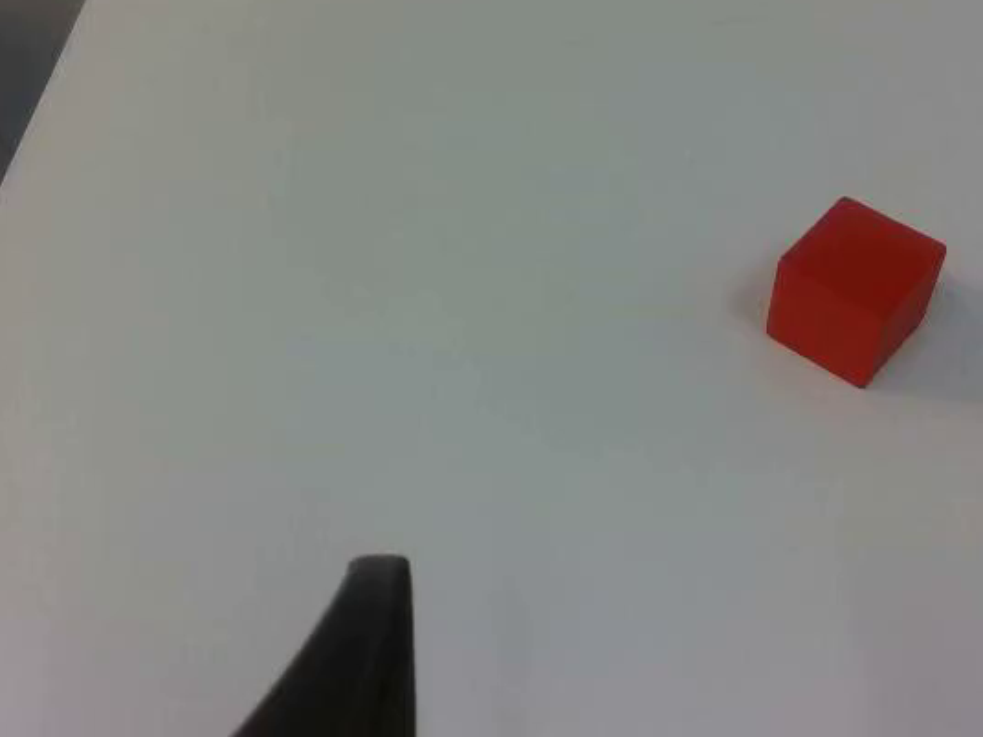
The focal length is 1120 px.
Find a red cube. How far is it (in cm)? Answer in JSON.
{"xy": [853, 290], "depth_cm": 44.3}
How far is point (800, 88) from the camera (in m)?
0.596
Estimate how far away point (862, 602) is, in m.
0.416
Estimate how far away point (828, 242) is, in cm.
45.9
